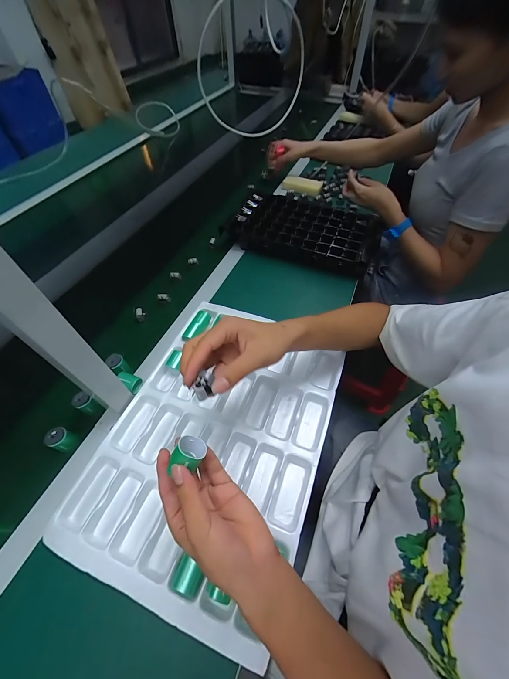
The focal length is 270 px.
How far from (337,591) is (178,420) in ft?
1.11

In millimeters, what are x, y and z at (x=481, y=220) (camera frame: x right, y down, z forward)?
(430, -225, 518)

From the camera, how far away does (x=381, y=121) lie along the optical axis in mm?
1062

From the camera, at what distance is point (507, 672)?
156 mm

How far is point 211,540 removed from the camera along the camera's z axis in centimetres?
24.3

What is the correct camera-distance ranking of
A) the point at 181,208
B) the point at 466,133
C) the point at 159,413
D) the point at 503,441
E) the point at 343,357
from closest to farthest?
the point at 503,441
the point at 159,413
the point at 343,357
the point at 466,133
the point at 181,208

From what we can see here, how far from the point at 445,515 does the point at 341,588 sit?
0.798 ft

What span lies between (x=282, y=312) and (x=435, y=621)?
1.977 ft

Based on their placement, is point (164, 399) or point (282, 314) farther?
point (282, 314)

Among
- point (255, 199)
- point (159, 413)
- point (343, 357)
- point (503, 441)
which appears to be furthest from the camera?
point (255, 199)

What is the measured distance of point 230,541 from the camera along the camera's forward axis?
25.0cm

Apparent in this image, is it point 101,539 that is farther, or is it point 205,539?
point 101,539

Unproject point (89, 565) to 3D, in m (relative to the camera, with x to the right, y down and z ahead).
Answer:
(-0.204, 0.279, 0.337)

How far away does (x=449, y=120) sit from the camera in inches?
25.07

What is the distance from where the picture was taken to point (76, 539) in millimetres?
353

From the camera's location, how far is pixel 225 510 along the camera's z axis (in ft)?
0.95

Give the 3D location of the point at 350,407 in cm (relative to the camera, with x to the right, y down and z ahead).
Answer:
(40.9, 28.9, 116.5)

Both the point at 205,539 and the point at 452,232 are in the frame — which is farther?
the point at 452,232

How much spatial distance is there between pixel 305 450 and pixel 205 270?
0.49 meters

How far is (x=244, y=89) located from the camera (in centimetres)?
160.5

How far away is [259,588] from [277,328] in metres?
0.26

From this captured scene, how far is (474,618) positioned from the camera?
182 millimetres

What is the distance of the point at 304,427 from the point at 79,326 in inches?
24.27
